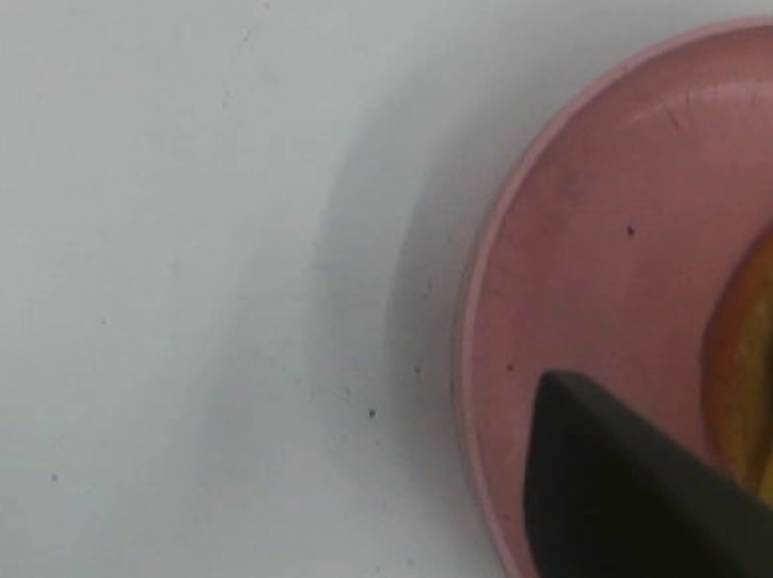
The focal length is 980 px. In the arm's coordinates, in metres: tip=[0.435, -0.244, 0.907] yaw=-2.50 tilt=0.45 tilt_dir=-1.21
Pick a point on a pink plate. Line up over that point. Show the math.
Pink plate: at (587, 254)
Where the gripper would land: (166, 325)
Error right in the picture ≈ 0.118 m
Error up in the picture ≈ 0.021 m
Picture right, in the arm's axes = (cos(yaw), sin(yaw)) = (cos(-2.50), sin(-2.50)) = (-0.801, -0.598)
Picture up, in the arm's axes = (-sin(yaw), cos(yaw)) = (0.598, -0.801)
Move = error right × picture right + error up × picture up = 0.118 × (-0.801, -0.598) + 0.021 × (0.598, -0.801) = (-0.082, -0.087) m
Goal = tip + move = (0.435, -0.244) + (-0.082, -0.087) = (0.353, -0.331) m
Distance to move = √((-0.082)² + (-0.087)²) = 0.120 m
Lined up before the move (within 0.02 m)? 0.120 ≥ 0.02, so no
